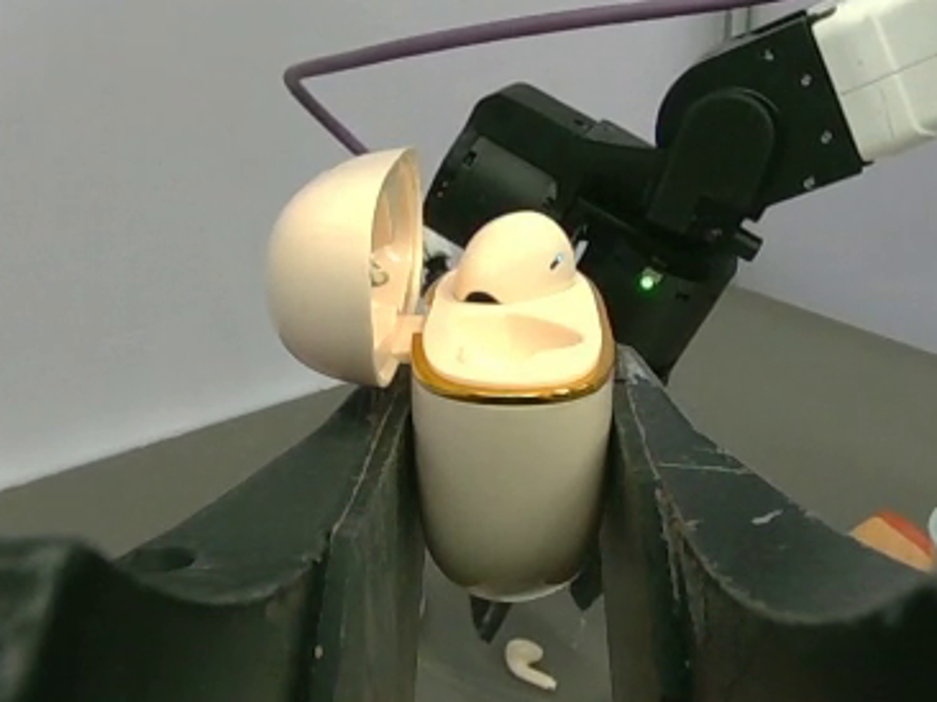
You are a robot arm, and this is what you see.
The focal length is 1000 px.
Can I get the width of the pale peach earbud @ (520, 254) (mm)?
15 mm
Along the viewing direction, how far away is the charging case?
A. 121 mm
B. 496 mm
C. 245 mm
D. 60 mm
A
